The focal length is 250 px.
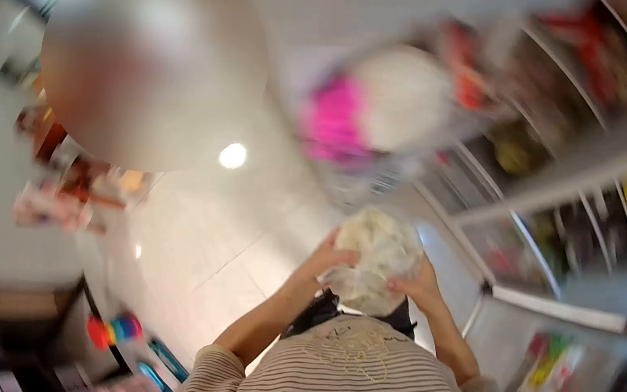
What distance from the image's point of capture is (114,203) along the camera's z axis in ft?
4.324

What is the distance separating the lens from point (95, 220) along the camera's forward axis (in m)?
1.267

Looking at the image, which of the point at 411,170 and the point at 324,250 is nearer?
the point at 324,250

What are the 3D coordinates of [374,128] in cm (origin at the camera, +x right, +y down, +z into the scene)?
(6.8, -7.4, 26.4)

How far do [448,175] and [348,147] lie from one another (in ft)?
2.282

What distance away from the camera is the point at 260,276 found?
50.96 inches

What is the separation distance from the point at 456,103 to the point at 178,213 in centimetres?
147.1

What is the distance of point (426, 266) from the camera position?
38.5cm

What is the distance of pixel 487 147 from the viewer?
0.656 meters

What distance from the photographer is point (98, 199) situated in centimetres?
126.9

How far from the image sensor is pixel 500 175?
24.83 inches

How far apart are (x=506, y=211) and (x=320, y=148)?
0.852 metres

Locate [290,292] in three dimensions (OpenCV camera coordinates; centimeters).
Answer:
(-3.5, 15.2, 37.4)

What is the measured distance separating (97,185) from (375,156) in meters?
1.819

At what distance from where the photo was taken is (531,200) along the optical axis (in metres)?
0.649

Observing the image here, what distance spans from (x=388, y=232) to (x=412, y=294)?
0.366 feet

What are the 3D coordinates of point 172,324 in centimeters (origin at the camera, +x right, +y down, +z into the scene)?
(-89.9, 84.6, 128.0)

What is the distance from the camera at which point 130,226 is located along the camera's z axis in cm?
137.7

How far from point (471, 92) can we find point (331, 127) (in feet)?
0.621
